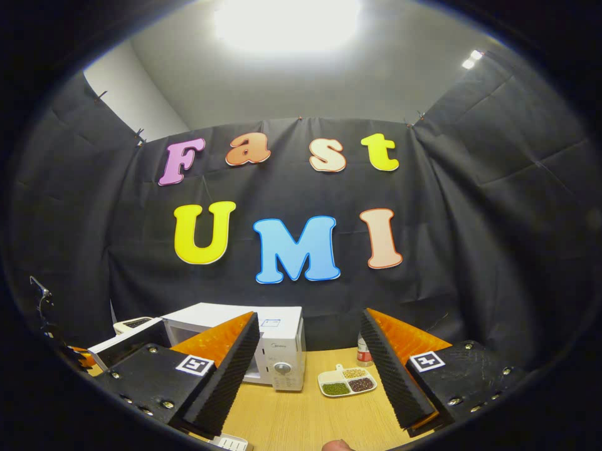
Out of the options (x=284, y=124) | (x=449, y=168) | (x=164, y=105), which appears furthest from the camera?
(x=164, y=105)

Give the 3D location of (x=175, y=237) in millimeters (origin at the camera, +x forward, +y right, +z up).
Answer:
(807, -587, -61)

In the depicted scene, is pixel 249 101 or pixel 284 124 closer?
pixel 284 124

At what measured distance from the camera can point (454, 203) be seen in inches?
28.00

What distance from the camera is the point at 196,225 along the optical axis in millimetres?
830

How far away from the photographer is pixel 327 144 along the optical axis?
0.961 m

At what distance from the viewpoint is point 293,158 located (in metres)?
0.934

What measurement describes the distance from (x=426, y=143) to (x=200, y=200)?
1.225 meters

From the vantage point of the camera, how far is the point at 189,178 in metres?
0.891

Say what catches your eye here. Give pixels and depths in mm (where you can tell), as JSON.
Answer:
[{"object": "divided dish", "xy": [347, 381]}, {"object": "microwave", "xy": [279, 347], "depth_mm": 387}]

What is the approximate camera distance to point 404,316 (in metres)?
0.731

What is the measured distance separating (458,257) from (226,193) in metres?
1.110

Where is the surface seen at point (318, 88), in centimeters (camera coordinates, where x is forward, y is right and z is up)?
(166.2, 16.8, 164.6)

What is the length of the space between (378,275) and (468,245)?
434mm

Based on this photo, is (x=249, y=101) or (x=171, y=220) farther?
(x=249, y=101)

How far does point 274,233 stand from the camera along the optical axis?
0.840 meters

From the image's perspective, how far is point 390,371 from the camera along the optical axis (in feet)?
0.227

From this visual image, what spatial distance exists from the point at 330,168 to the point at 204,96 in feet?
6.644
